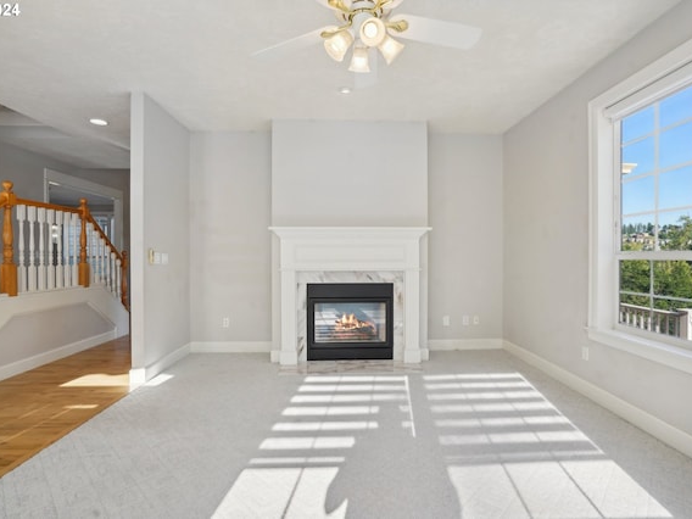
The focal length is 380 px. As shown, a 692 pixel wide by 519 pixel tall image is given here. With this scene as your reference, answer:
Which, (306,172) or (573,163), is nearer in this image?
(573,163)

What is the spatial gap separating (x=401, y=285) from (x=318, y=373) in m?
1.30

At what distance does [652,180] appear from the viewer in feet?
8.55

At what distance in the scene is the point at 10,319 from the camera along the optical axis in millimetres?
3698

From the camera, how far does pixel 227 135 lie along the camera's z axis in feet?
15.3

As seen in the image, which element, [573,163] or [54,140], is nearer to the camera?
[573,163]

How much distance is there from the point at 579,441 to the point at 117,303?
5.64m

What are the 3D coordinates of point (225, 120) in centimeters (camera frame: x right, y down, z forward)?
(-134, -156, 428)

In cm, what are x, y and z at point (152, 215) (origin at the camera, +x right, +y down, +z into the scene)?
(-186, -43, 371)

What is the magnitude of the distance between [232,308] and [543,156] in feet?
12.7

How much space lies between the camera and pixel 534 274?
13.0 ft

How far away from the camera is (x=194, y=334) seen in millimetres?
4677

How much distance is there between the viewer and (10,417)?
2.77 m

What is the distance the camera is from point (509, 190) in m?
4.53

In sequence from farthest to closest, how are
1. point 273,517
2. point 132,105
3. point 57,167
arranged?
point 57,167 > point 132,105 > point 273,517

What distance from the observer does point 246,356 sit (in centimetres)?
446

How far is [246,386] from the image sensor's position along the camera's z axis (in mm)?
3406

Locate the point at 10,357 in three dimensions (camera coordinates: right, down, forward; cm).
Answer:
(-322, 94, 373)

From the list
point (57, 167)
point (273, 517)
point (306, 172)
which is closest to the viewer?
point (273, 517)

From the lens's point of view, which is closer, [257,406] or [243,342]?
[257,406]

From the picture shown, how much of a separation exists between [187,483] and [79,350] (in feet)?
11.9

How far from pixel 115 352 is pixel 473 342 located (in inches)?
171

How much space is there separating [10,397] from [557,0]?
4.90 m
